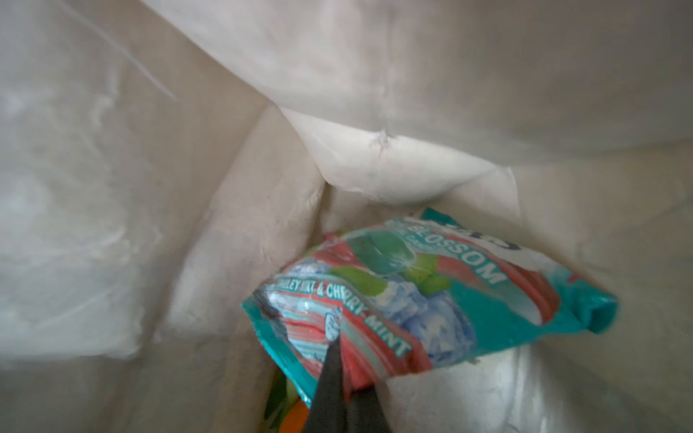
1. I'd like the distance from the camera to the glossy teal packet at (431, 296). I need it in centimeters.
9.7 centimeters
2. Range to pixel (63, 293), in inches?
2.9 inches
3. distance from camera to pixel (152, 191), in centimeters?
7.5 centimeters
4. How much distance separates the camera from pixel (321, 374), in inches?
2.9 inches
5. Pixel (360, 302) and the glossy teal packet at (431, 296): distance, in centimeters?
2.9 centimeters
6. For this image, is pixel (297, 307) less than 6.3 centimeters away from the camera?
no
